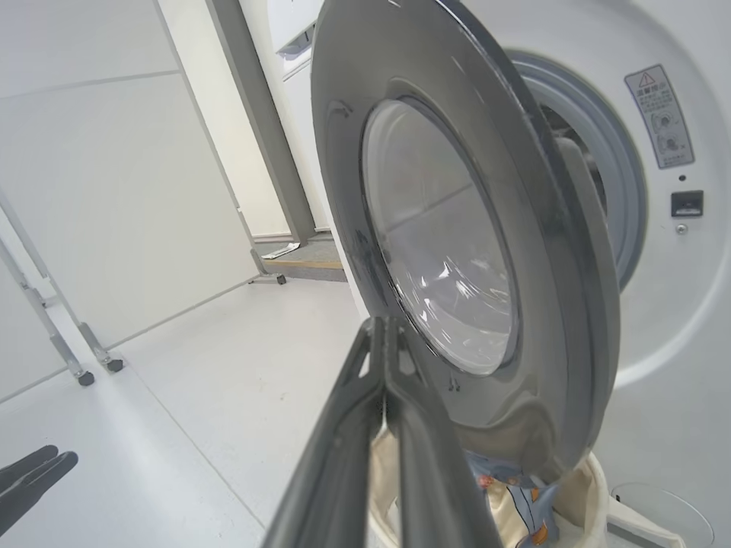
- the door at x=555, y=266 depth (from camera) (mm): 186
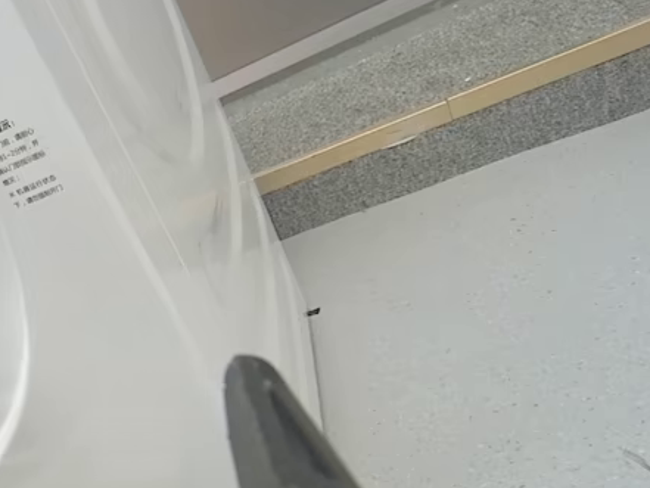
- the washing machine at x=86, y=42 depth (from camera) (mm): 401
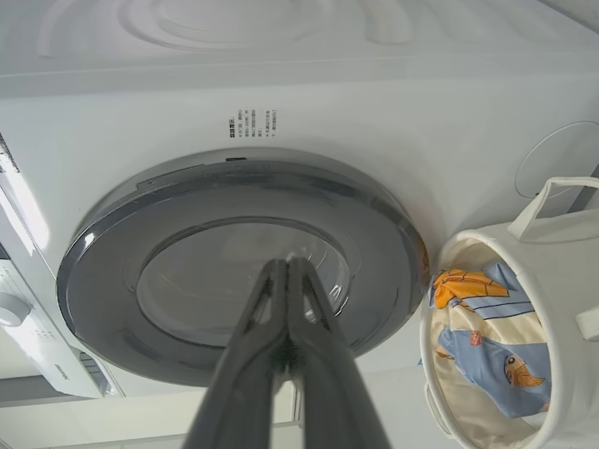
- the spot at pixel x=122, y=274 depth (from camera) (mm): 500
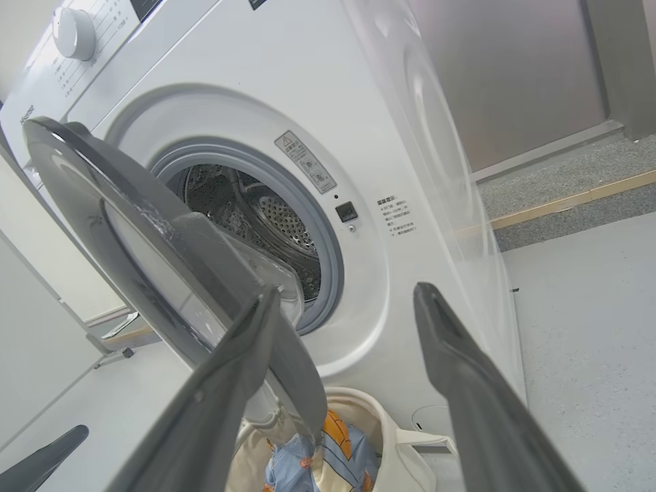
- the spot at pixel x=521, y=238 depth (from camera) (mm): 975
